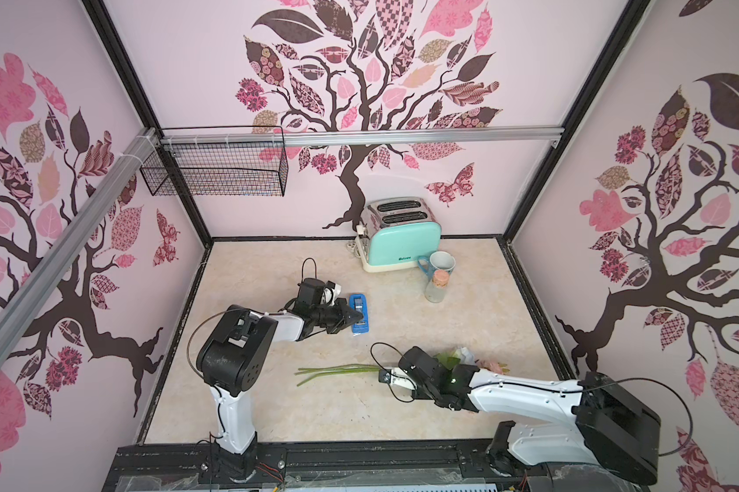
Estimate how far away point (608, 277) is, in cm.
81.6
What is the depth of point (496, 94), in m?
0.88
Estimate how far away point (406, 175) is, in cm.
109.0
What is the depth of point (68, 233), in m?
0.63
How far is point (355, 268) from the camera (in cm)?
114.7
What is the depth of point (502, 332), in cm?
98.2
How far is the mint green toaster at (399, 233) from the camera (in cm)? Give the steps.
Endpoints: (399, 197), (399, 269)
Actual size: about 24.6 cm
Apparent size = 269 - 197 = 72 px
Focal length: about 320 px
Distance from the camera = focal length * actual size / apparent size = 320 * 24.6 / 72 = 109.3 cm
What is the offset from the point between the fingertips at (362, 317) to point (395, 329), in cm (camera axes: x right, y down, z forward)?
10.3, 4.4, 4.7
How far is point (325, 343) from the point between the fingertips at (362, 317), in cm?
13.9
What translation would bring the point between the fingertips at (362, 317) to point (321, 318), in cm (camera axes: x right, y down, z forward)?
-11.4, -1.2, -9.4
